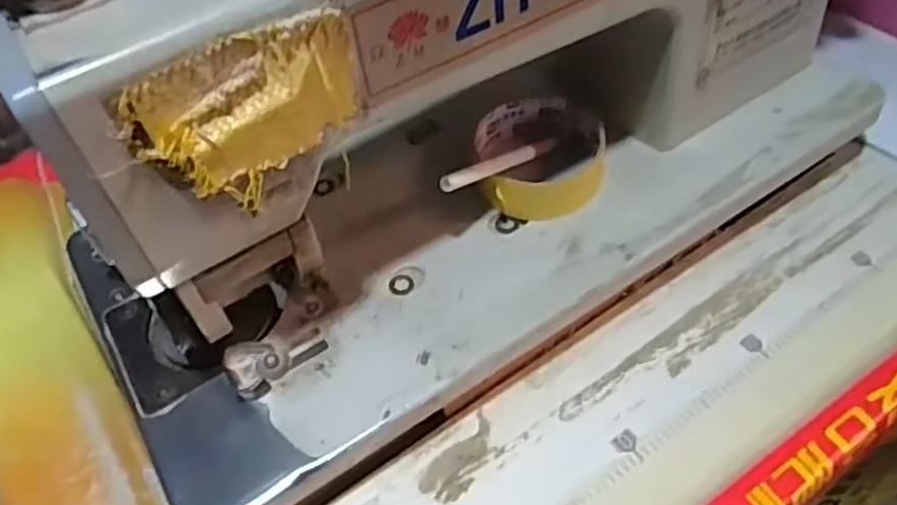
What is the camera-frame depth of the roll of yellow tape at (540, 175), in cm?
45.7
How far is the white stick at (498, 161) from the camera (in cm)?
43.6
